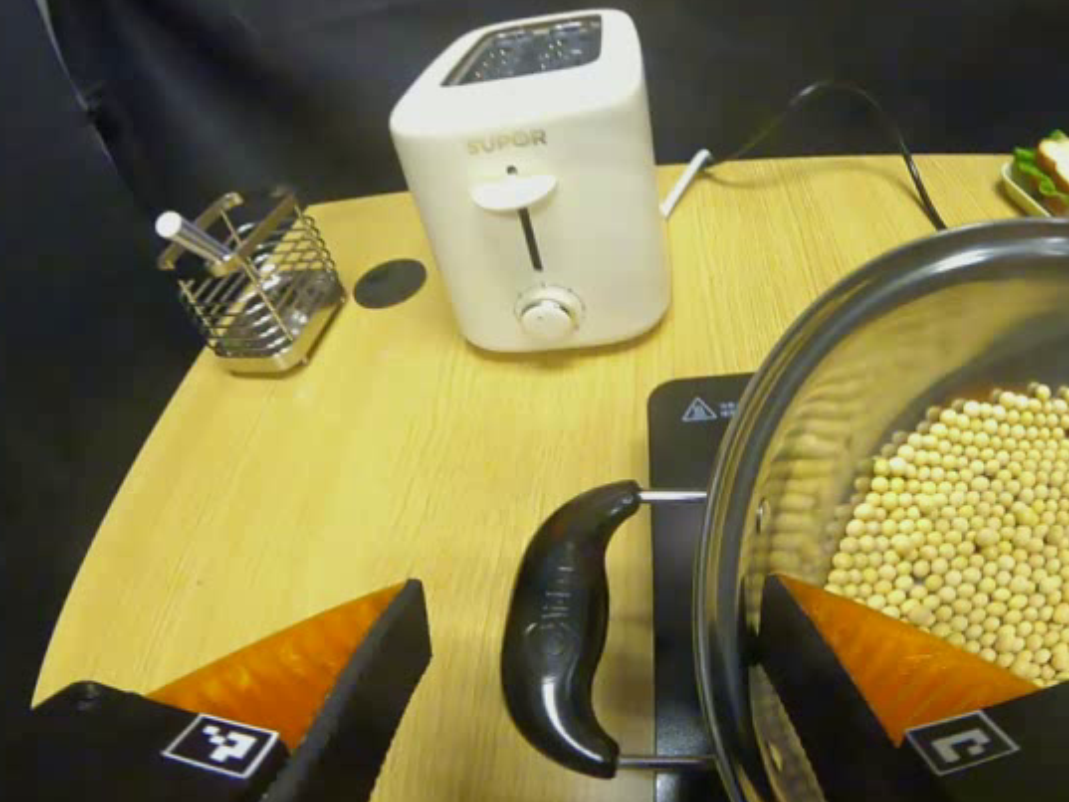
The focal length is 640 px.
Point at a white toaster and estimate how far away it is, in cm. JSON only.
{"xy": [518, 122], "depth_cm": 25.3}
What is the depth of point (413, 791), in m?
0.167
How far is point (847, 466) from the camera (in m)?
0.195
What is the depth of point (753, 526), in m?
0.143
